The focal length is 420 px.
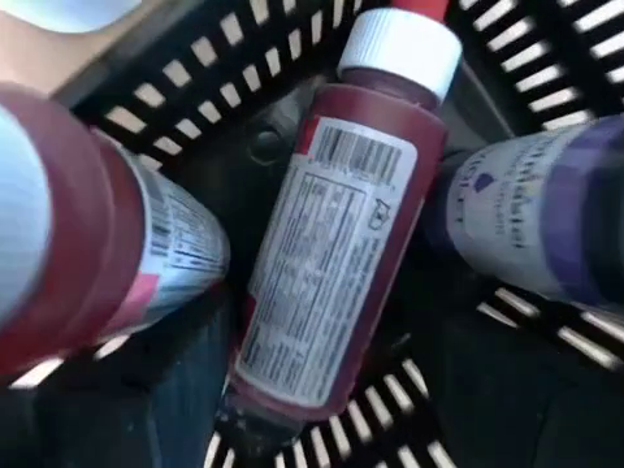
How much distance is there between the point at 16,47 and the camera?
0.382 ft

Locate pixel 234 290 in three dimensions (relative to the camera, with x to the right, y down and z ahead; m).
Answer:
(-0.024, 0.017, 0.130)

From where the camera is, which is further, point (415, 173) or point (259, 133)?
point (259, 133)

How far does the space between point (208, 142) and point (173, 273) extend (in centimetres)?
5.9

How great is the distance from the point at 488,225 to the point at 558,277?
19mm

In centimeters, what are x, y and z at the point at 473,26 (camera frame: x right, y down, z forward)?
(4.7, -6.1, 12.6)

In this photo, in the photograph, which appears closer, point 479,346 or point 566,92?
point 479,346

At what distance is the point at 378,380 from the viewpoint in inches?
5.32

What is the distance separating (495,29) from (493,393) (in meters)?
0.099

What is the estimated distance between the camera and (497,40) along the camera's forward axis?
4.86 inches

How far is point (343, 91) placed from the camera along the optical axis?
8.7cm

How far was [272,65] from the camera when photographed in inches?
4.72

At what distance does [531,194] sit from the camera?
0.263ft

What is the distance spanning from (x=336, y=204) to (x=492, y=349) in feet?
0.128

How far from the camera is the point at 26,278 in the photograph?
0.045m

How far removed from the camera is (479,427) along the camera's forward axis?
78 mm

